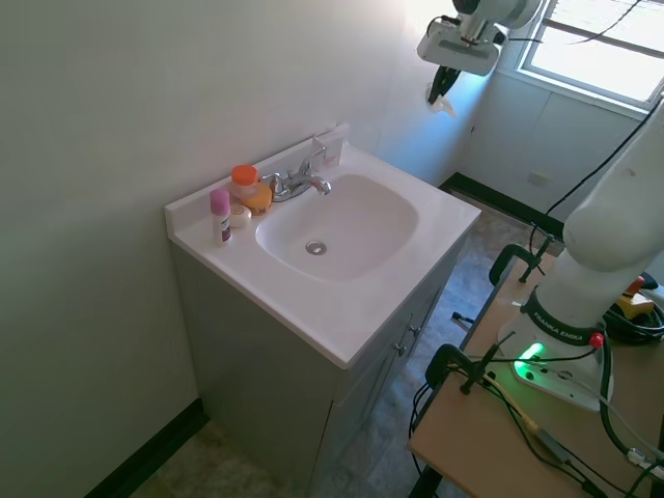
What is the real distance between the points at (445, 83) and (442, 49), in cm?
9.3
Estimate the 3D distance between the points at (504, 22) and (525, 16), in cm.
3.7
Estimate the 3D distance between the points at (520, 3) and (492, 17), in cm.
5.1
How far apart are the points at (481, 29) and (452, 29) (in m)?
0.062
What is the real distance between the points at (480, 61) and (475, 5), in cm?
22.1
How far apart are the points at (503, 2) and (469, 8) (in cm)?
6.1
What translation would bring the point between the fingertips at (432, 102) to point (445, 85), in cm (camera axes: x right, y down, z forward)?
2.3, -2.6, -4.1
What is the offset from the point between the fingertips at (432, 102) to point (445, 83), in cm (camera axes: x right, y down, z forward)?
2.2, -2.9, -4.5
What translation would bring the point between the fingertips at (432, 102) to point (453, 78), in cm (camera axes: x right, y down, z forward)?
4.0, -4.0, -5.1
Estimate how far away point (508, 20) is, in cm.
79.2
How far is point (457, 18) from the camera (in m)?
0.895
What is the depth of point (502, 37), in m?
0.916
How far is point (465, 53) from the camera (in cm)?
94.0
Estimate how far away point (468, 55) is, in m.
0.945
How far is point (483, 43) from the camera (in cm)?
92.3
